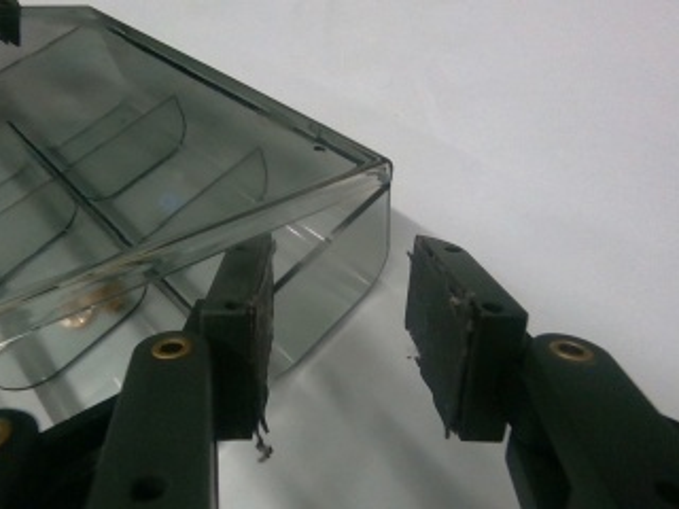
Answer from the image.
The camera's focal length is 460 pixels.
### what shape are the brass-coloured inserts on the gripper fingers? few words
Round, like small rings

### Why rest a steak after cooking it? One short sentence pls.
Resting helps the meat hold on to its juices when it's cut.

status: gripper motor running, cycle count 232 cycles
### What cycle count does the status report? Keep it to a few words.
232 cycles

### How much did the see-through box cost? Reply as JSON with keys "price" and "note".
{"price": null, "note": "can't tell the cost from a photo"}

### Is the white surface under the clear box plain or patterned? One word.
Plain

### Estimate the distance between the camera and the spot at 113,136.
0.224 m.

